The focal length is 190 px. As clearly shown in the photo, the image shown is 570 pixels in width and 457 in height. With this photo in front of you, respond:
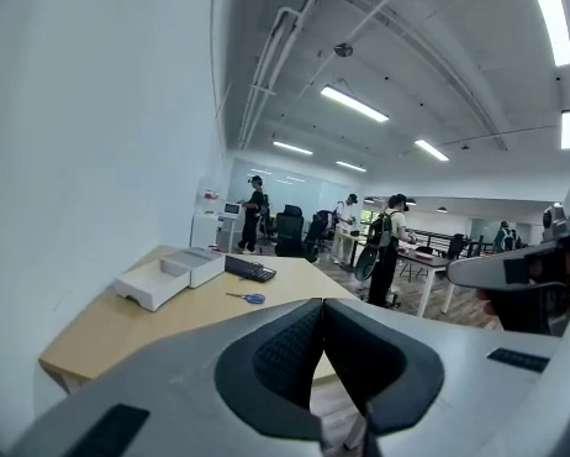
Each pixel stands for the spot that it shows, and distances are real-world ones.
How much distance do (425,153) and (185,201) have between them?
5716mm

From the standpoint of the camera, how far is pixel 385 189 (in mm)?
4790

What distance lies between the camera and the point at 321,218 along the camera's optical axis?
3.021 meters

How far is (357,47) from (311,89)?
143.8 centimetres

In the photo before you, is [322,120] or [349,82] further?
[322,120]

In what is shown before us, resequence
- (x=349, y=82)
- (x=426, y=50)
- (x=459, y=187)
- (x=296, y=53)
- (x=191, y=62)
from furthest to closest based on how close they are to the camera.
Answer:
(x=459, y=187)
(x=349, y=82)
(x=296, y=53)
(x=426, y=50)
(x=191, y=62)

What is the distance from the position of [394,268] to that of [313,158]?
403.5cm

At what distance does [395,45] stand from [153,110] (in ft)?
9.338

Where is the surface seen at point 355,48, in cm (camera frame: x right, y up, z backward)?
(90.1, 252.5, -179.5)

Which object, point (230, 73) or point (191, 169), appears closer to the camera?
point (191, 169)

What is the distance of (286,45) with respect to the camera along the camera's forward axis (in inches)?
52.53

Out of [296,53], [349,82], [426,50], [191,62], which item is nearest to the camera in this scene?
[191,62]

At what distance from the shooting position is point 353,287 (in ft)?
9.067

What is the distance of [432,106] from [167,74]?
13.363 feet

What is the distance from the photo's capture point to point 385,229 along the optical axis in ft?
6.014

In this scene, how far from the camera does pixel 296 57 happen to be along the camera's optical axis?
2.308 meters

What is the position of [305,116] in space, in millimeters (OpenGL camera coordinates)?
(459, 2916, -4336)

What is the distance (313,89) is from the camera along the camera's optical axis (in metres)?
3.081

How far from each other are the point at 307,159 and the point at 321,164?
419 millimetres

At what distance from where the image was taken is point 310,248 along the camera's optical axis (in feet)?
9.783

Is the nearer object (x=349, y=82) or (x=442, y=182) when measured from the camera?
(x=349, y=82)

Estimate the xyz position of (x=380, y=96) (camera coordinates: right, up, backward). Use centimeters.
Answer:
(176.0, 251.8, -273.2)

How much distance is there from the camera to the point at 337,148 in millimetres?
4966
